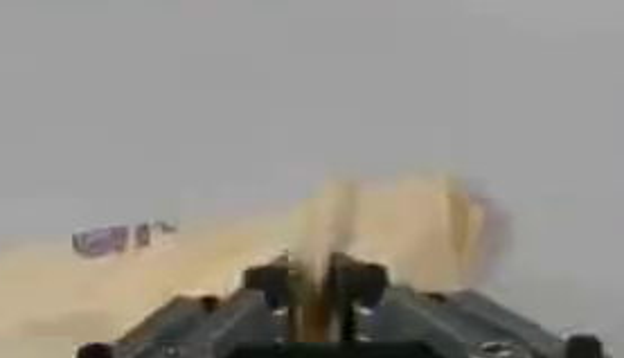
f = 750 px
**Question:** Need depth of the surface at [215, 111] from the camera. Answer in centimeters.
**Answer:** 42.2 centimeters

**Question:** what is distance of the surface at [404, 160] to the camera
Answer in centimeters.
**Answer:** 37.4 centimeters

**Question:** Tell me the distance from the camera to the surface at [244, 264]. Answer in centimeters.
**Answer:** 32.2 centimeters

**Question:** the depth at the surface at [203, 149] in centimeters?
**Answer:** 39.3 centimeters

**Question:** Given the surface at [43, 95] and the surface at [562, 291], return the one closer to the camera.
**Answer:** The surface at [562, 291]

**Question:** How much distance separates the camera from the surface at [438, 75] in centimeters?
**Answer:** 43.5 centimeters

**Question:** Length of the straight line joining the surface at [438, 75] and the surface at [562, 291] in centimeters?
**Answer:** 17.2 centimeters

